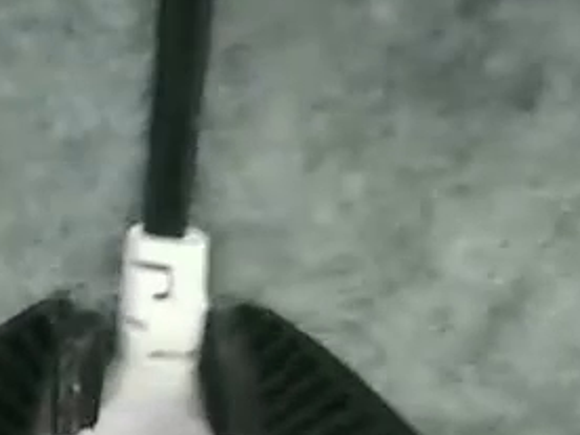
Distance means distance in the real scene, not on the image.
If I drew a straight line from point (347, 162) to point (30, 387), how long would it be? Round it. Around 4 centimeters.
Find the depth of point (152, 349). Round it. Around 11 centimeters.
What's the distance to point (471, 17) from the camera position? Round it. Around 10 centimeters.
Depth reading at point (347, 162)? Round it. Around 11 centimeters.
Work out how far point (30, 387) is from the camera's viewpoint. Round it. Around 10 centimeters.
